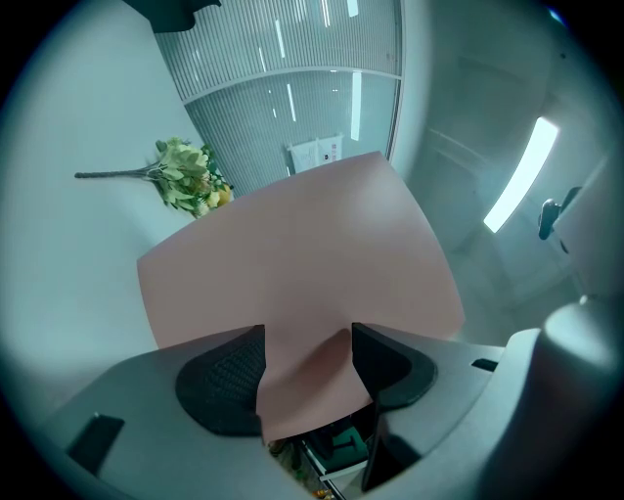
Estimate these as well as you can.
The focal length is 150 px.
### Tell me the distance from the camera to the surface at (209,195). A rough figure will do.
~30 cm

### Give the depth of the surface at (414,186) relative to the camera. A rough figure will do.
~200 cm

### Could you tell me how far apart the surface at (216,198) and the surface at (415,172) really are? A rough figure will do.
~251 cm

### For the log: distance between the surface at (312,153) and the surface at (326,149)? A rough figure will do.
~13 cm

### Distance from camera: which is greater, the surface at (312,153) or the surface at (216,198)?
The surface at (312,153)

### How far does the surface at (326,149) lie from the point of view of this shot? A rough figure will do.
~112 cm

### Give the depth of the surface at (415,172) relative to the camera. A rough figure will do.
~179 cm

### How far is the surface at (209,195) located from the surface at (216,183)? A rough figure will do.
~3 cm

